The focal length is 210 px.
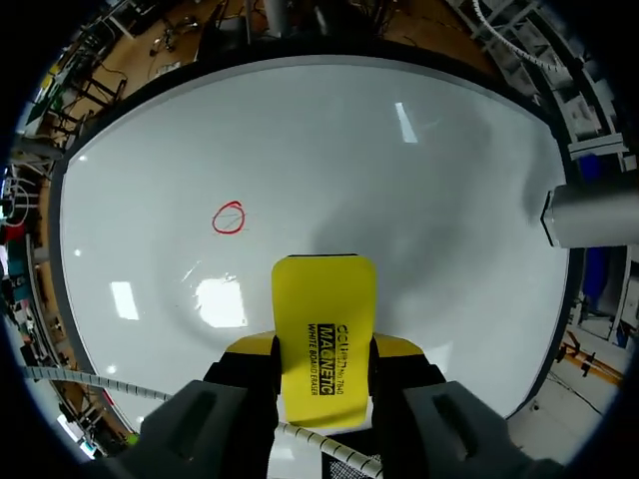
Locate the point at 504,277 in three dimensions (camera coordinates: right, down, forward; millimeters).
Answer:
(194, 36, 163)

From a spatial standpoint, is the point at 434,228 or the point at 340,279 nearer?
the point at 340,279

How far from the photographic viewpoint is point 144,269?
14.6cm

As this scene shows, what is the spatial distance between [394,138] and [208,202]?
0.158 meters

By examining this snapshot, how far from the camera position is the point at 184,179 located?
0.144 meters

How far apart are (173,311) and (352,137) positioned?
0.218 m

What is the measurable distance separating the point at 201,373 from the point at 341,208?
0.683 feet

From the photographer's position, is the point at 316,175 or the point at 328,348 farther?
the point at 316,175

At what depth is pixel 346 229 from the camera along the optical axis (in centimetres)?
15.2

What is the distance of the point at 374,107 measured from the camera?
146mm

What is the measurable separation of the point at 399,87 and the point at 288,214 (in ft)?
0.512

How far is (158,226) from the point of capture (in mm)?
145

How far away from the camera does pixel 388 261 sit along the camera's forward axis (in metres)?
0.155

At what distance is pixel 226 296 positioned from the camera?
152 mm

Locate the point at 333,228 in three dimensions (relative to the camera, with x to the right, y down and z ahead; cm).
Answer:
(0.7, -1.2, 15.2)

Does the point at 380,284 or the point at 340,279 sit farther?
the point at 380,284

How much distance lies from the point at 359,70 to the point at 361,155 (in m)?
0.093

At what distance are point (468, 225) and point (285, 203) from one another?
15.9 centimetres

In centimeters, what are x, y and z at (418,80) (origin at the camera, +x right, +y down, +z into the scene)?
(9.3, -16.2, 14.5)

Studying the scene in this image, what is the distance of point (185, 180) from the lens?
0.144 meters

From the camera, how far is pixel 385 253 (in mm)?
155
